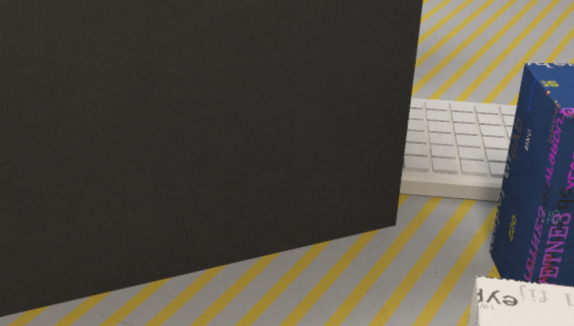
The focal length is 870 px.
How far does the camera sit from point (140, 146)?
44.1 cm

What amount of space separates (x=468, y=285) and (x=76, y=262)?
219 mm

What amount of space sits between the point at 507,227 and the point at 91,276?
23.2 cm

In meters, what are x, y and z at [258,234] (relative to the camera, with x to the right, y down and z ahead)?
(-0.016, 0.042, 0.502)

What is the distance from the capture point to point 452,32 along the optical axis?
2.808ft

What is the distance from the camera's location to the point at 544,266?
0.448 m

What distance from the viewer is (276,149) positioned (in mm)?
479

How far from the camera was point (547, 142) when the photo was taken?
43.0 centimetres

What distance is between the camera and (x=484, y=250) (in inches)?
20.68

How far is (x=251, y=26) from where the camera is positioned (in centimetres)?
43.7

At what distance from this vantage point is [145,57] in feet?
1.378

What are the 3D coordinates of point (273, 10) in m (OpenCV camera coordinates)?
(-0.007, -0.077, 0.438)

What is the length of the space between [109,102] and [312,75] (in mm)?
111

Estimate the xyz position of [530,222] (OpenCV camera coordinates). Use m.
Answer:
(0.127, 0.031, 0.453)

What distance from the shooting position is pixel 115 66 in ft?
1.362

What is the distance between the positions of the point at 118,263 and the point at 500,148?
285 mm
